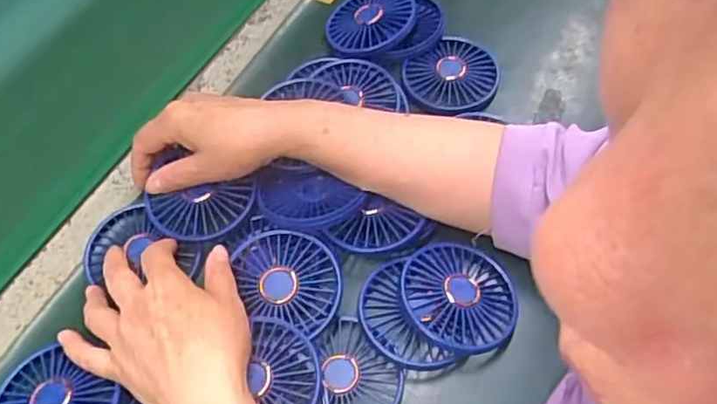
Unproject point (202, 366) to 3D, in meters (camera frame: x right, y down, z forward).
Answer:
(-0.090, 0.094, 0.377)

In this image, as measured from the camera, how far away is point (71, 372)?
43.7 cm

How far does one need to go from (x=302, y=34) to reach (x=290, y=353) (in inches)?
13.05

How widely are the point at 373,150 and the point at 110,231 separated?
0.713ft

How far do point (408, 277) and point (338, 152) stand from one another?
104 millimetres

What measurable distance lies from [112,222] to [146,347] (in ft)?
0.49

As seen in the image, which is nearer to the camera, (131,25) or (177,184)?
(177,184)

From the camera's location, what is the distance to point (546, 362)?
46.4 cm

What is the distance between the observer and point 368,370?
0.47 m

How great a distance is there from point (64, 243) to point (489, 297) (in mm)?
333

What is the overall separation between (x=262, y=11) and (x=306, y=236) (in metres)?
0.27

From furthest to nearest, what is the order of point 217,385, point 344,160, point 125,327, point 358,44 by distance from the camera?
point 358,44, point 344,160, point 125,327, point 217,385

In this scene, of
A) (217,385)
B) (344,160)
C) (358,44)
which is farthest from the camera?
(358,44)

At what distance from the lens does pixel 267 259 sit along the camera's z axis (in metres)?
0.49

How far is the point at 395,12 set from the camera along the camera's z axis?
1.975 ft

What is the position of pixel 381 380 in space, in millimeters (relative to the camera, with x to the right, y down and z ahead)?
(17, 130, 474)

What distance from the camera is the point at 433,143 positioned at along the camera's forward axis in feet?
1.57

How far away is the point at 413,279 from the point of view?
476 mm

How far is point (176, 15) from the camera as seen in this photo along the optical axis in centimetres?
68.2

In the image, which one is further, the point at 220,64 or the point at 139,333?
the point at 220,64

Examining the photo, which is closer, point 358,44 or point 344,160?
point 344,160

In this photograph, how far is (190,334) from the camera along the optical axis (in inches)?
15.31

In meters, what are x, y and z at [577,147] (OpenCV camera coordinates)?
(0.153, -0.038, 0.456)
